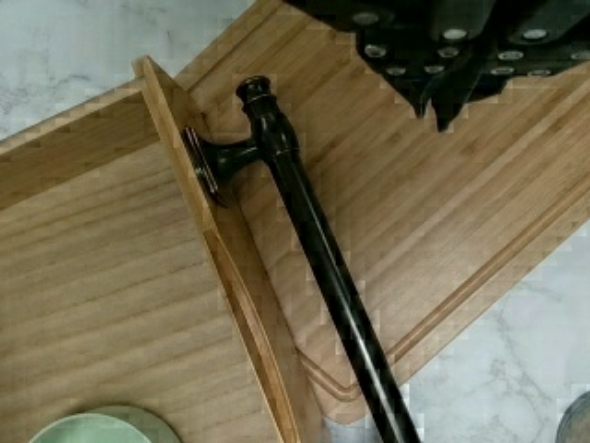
Find the distance between the cutting board seen at (476, 185) and the camera. Give it in centimeters. Number only. 42
Point to the black bar handle. (319, 240)
Does the gap between the lens and the surface at (373, 375) exceed 20 cm? Return a boolean. True
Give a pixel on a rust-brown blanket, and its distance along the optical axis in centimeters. Not in this picture.
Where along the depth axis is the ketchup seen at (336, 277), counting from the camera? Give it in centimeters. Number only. No ketchup visible.
Camera distance of the surface at (565, 146)? Give it in centimeters. Number only. 42
